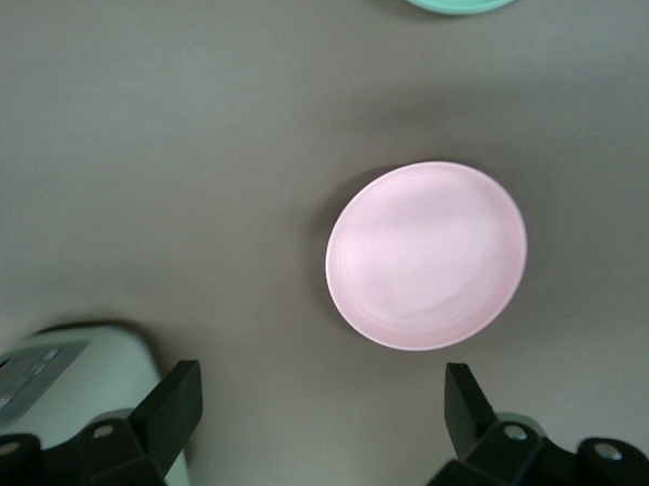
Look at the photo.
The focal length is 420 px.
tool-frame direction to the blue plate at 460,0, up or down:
Up
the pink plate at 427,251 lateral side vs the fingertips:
Right
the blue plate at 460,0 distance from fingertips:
0.336 meters
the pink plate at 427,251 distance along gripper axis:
0.275 meters
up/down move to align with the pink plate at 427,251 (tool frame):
0.016 meters up
